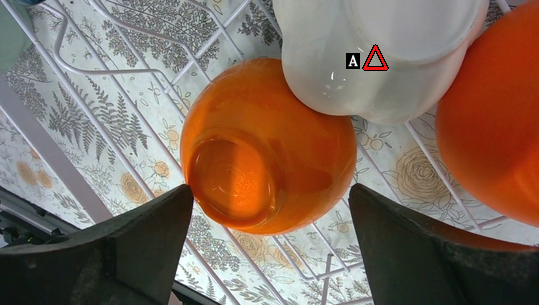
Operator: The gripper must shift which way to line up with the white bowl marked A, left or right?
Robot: right
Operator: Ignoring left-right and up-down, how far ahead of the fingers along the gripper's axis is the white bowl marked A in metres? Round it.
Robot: 0.02 metres
